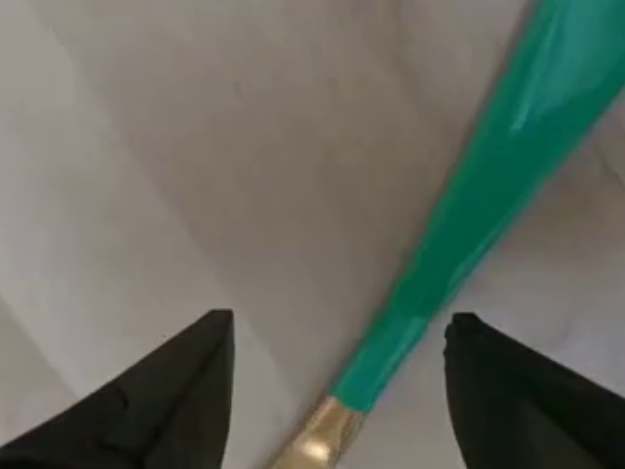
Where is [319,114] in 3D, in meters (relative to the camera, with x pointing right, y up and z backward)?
(0.001, 0.023, -0.115)

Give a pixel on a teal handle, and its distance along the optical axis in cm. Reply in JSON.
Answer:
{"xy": [522, 174], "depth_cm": 11.4}

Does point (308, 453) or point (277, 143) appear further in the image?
point (308, 453)

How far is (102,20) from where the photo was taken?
0.366 ft

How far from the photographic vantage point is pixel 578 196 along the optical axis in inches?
4.59

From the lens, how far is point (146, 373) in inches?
2.93

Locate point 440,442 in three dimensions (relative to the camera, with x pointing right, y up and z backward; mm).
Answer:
(29, -48, -137)

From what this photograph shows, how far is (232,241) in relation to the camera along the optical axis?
0.12 metres

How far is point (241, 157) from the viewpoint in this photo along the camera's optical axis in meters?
0.12

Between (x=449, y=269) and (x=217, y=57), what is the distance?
6.3 cm

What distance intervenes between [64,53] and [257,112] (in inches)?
1.59

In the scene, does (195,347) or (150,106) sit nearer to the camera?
(195,347)

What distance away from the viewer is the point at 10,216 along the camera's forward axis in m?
0.13

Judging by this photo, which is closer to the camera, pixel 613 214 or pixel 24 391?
pixel 613 214

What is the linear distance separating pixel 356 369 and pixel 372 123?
2.14 inches

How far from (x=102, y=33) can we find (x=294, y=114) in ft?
0.13

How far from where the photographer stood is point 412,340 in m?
0.13

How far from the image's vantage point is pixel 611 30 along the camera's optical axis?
10.5 centimetres
